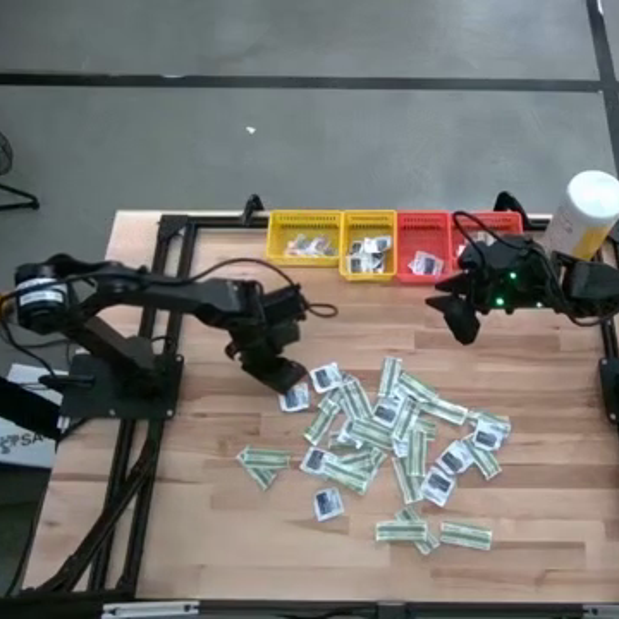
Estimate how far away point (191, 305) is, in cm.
78.7
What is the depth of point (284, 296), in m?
0.894
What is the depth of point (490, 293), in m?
0.838
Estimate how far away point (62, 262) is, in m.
0.703
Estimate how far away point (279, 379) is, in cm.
92.1
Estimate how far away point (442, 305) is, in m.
0.890
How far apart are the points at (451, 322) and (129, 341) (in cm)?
52.1
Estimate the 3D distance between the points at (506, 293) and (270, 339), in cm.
41.3
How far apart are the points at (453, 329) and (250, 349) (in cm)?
34.7
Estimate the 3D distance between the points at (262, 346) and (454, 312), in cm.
34.3
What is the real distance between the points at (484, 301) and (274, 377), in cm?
37.1
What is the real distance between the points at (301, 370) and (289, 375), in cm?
2.3
